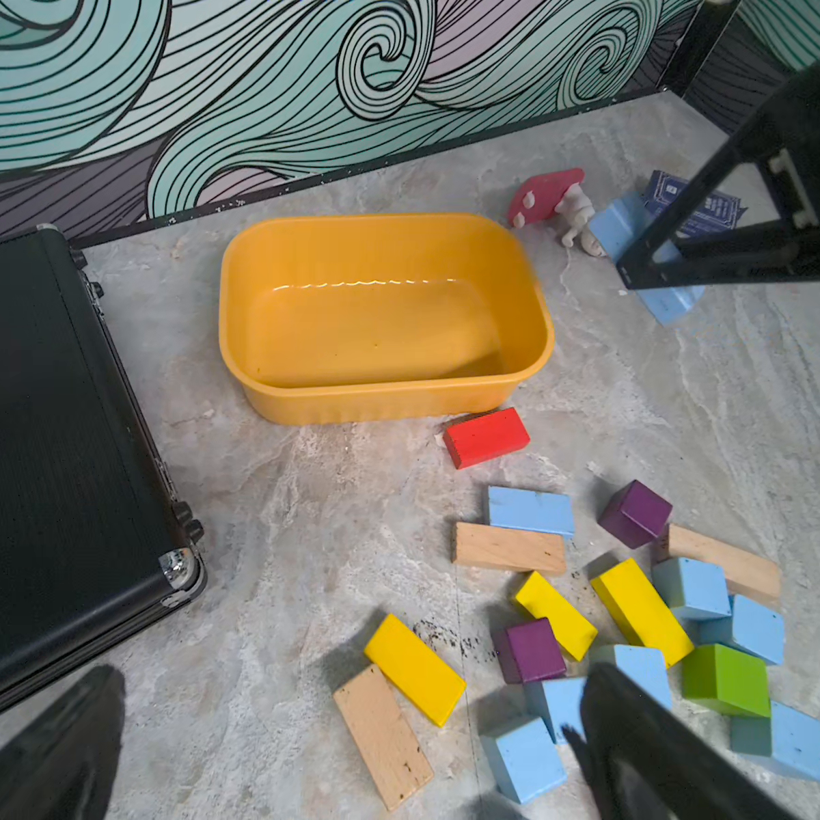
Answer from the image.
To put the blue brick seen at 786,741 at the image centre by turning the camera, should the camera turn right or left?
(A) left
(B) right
B
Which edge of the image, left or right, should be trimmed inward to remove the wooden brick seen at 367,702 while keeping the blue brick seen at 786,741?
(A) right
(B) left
B
